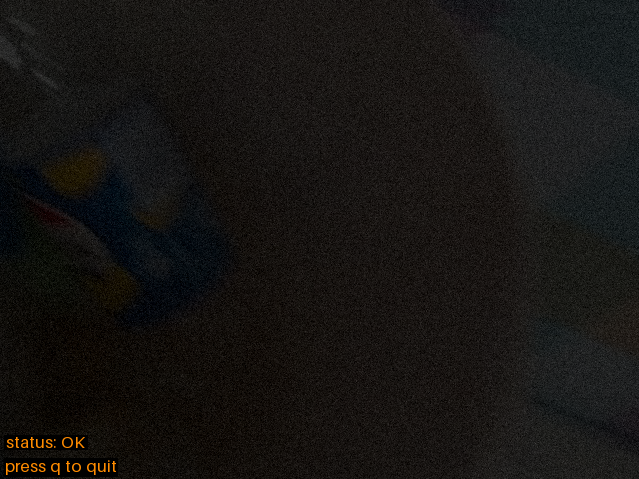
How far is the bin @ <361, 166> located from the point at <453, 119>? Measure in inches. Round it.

2

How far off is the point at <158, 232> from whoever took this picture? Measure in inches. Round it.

12

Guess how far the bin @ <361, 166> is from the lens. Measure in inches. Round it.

12

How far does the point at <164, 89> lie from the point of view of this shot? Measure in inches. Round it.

13

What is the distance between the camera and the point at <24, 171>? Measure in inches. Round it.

11

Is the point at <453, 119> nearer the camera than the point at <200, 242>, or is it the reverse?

point at <453, 119>

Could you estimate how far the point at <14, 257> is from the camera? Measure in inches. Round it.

12

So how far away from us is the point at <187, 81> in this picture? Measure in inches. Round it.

13

